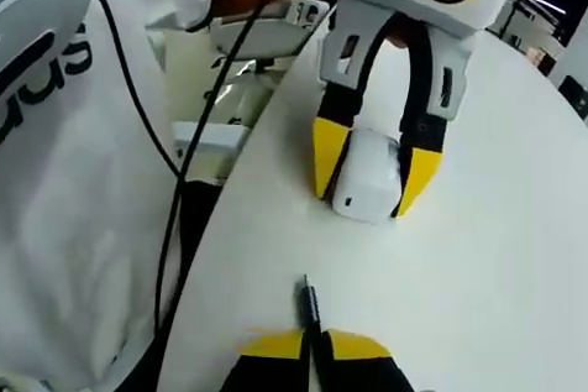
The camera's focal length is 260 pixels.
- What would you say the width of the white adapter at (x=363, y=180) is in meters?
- Approximately 0.036 m.
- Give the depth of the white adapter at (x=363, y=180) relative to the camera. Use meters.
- Approximately 0.139 m.
